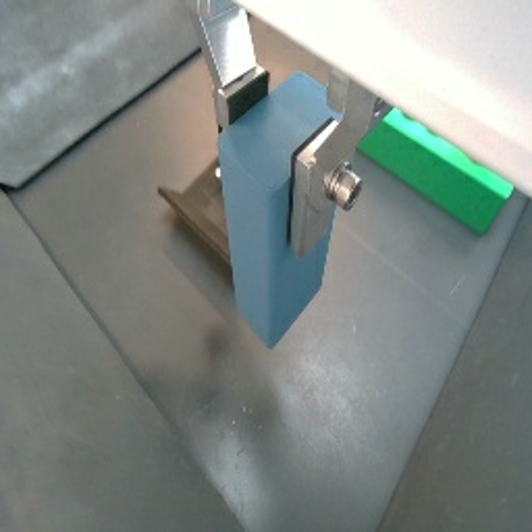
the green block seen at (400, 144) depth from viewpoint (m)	0.389
